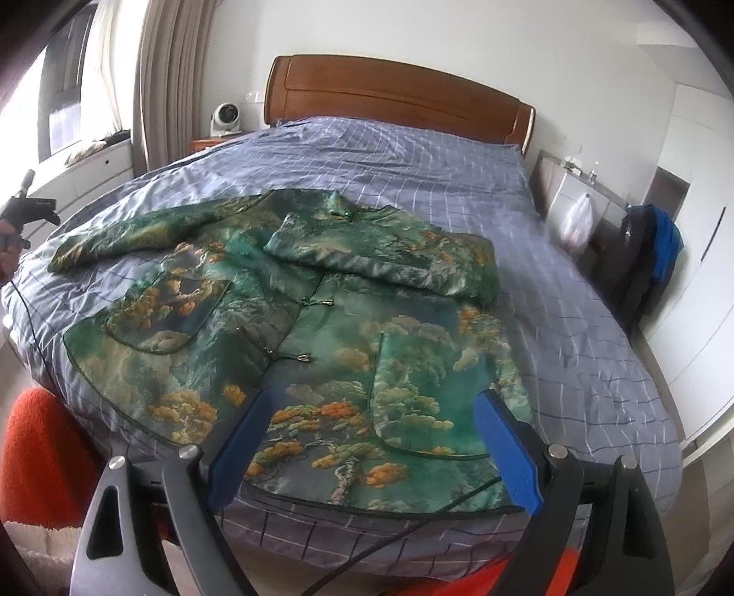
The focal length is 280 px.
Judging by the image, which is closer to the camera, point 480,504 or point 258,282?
point 480,504

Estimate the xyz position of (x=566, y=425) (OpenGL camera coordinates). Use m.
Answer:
(0.252, -0.145, -0.280)

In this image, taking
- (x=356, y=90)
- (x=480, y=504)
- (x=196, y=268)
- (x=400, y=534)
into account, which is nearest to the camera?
(x=480, y=504)

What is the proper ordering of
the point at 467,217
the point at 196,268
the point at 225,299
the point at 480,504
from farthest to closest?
the point at 467,217 → the point at 196,268 → the point at 225,299 → the point at 480,504

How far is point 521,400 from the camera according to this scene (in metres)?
0.256

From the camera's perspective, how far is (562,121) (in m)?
1.375

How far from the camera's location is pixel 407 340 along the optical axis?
306 mm

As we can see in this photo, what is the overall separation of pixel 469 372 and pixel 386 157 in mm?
1222

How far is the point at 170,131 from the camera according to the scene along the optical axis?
4.676 feet

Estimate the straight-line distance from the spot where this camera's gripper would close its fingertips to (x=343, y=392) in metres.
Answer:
0.119

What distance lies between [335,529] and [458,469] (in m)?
0.156

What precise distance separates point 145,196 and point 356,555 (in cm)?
88.5

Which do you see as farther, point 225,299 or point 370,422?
point 225,299

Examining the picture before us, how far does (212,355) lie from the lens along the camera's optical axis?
214 mm

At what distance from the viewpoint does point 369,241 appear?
0.436 metres

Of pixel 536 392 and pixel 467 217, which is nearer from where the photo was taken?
pixel 536 392

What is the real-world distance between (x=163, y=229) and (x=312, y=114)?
1689 mm

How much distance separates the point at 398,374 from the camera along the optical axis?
0.880 ft

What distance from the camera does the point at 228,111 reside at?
5.068 ft

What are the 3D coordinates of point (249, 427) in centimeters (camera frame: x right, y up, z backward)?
(-4.2, -3.9, -8.4)

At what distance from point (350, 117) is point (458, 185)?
0.990 meters

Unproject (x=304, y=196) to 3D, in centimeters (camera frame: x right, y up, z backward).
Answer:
(-14.4, 25.0, -55.7)

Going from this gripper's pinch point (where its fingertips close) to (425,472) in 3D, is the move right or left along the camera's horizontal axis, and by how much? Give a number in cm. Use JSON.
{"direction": "right", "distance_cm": 4.0}

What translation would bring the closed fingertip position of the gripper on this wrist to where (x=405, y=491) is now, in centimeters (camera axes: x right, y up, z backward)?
(2.3, -9.2, -4.4)

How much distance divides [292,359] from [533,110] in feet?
7.043

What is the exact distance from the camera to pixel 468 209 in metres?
0.802

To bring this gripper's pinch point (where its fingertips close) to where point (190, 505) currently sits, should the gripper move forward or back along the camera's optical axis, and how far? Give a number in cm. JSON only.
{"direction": "back", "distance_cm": 8.5}
